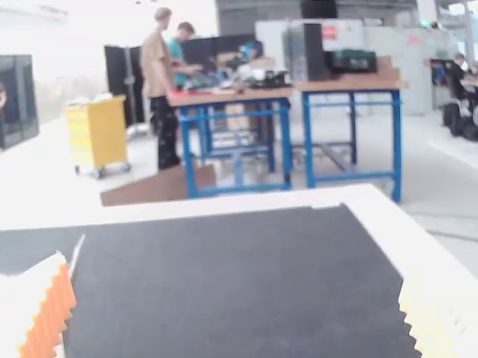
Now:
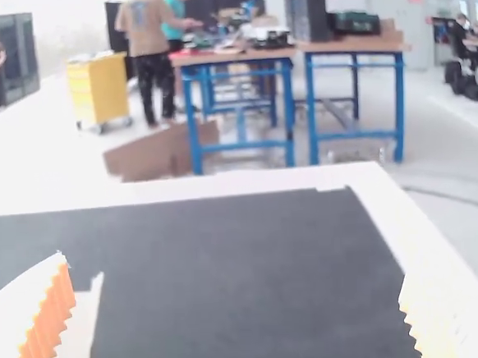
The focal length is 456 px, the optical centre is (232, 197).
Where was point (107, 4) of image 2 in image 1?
[106, 48]
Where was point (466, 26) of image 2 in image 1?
[464, 67]
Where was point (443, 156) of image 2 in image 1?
[442, 195]
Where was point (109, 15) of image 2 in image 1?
[108, 59]
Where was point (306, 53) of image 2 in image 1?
[303, 93]
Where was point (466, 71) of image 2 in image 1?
[464, 112]
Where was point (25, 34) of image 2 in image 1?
[25, 78]
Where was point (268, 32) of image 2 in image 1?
[266, 72]
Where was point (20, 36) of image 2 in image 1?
[19, 79]
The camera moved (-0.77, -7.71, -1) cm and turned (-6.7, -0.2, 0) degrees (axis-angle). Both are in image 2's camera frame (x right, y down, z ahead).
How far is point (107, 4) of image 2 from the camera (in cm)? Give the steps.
In image 1: (106, 48)
Lens distortion: too large to triangulate
Depth ≈ 701.7 cm
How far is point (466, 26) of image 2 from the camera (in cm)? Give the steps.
In image 1: (464, 67)
Lens distortion: too large to triangulate
Depth ≈ 666.9 cm
